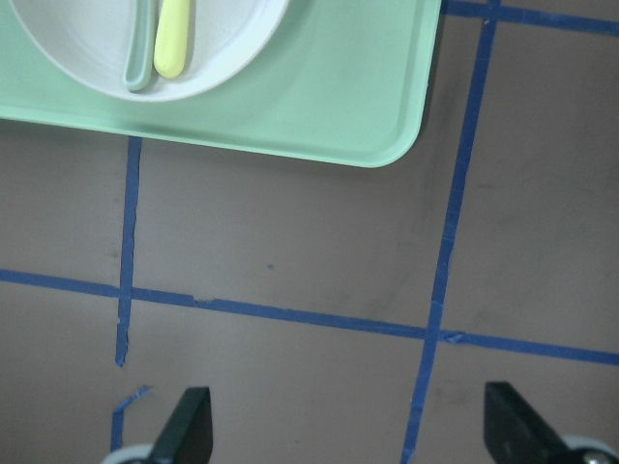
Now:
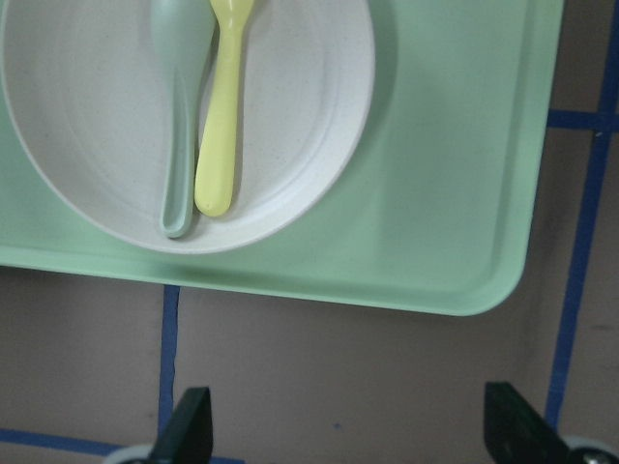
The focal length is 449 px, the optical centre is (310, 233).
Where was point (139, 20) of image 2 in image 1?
out of view
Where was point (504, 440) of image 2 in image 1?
on the gripper
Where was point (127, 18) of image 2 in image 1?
out of view
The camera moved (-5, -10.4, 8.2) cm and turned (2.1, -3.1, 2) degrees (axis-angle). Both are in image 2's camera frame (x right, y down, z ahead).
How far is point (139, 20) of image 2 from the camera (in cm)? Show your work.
Same point in image 1: out of view, so can't triangulate
Depth ≈ 23.5 cm
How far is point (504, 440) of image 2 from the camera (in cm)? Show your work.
Same point in image 1: it moves with the camera, so can't triangulate
Depth ≈ 13.0 cm
